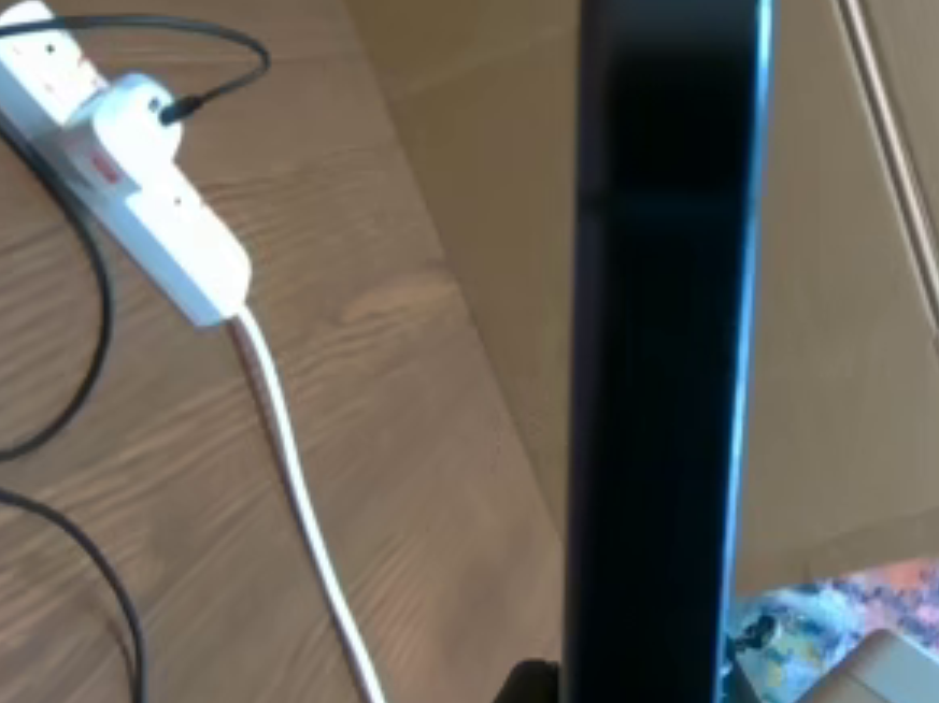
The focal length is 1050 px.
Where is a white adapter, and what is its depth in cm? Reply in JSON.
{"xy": [98, 133], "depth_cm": 53.6}
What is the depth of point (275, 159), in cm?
79.3
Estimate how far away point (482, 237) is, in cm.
104.7
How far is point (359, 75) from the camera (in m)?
0.99
